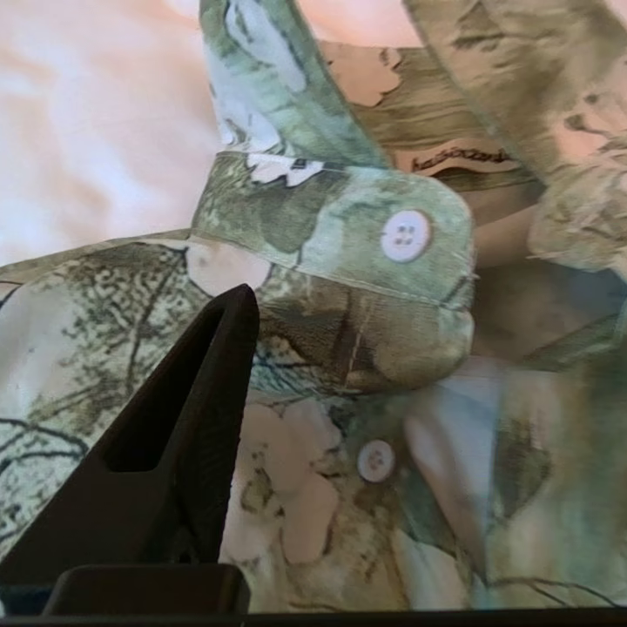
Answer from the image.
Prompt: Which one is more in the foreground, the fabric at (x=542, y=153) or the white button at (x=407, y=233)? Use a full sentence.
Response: Of the fabric at (x=542, y=153) and the white button at (x=407, y=233), the shallower in depth is the white button.

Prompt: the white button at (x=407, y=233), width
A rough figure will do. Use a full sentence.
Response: The true width of the white button at (x=407, y=233) is 12 millimeters.

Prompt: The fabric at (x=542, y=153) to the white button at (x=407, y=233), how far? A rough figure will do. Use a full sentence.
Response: The real-world distance between the fabric at (x=542, y=153) and the white button at (x=407, y=233) is approximately 60 millimeters.

